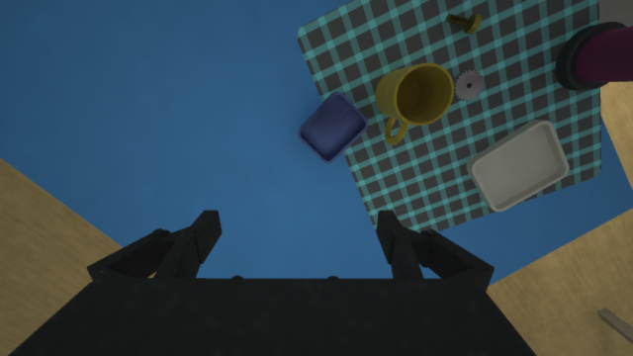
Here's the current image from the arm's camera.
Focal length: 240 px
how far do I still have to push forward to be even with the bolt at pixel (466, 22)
Approx. 26.4 centimeters.
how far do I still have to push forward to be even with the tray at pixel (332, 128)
Approx. 27.1 centimeters.
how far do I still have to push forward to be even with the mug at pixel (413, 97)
Approx. 27.2 centimeters.
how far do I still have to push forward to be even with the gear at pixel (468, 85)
Approx. 27.3 centimeters.
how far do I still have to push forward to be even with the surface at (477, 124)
Approx. 27.5 centimeters.
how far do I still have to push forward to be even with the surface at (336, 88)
Approx. 27.6 centimeters.
